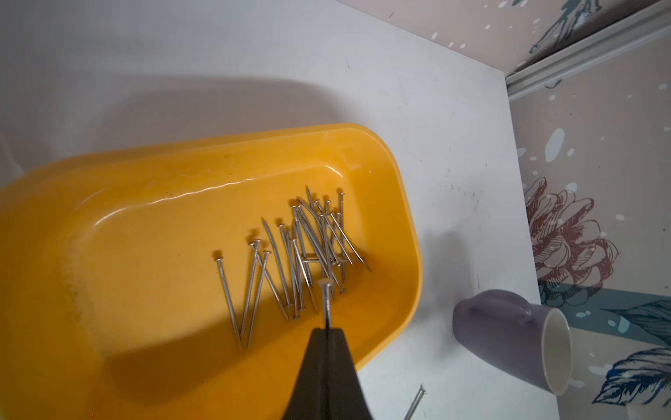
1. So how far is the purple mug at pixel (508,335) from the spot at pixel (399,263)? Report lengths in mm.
Roughly 163 millimeters
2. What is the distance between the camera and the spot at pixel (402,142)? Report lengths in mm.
Roughly 317 millimeters
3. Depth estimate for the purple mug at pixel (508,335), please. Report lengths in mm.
Roughly 263 millimeters
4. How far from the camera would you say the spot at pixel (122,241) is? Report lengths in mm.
Roughly 156 millimeters
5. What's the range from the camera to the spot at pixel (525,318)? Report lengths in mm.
Roughly 254 millimeters
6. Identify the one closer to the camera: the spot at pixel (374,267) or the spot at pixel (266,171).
The spot at pixel (266,171)
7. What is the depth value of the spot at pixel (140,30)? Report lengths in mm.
Roughly 176 millimeters
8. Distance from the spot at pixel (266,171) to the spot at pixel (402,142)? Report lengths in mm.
Roughly 195 millimeters
